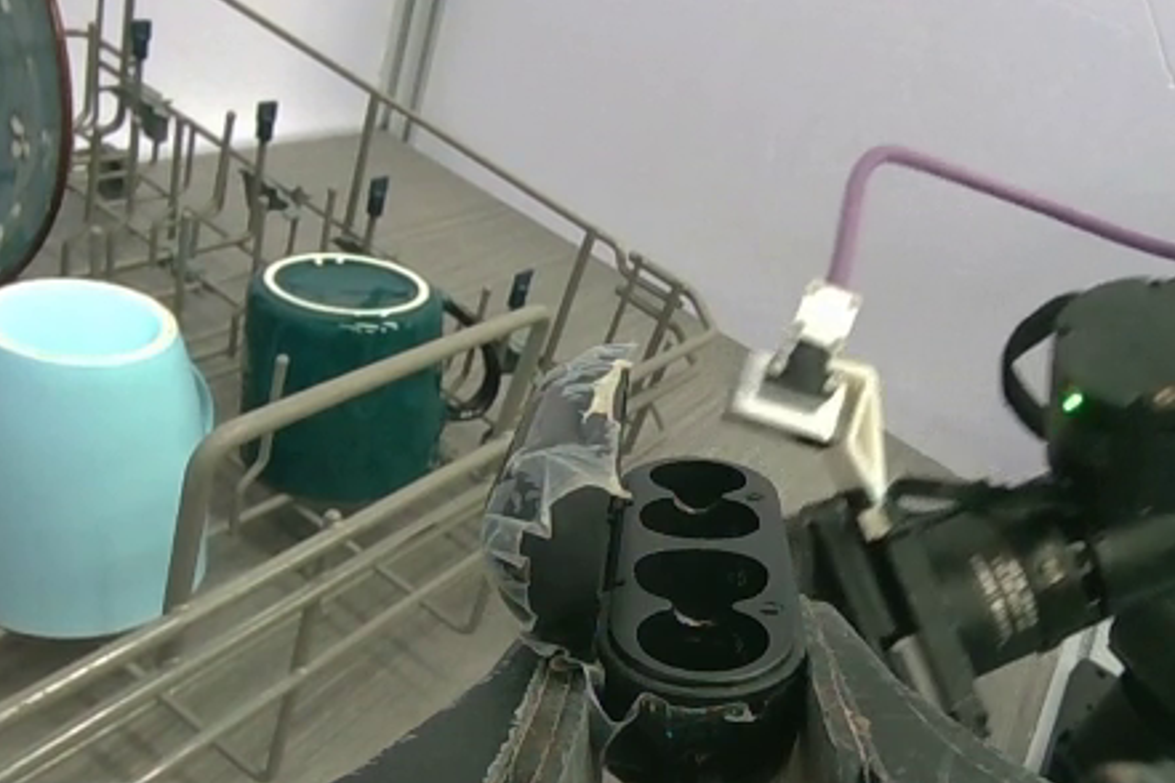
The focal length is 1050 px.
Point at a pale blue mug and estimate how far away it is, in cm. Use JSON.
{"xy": [81, 406], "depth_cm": 31.8}
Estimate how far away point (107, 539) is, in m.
0.34
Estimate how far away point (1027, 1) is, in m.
0.70
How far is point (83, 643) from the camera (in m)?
0.39
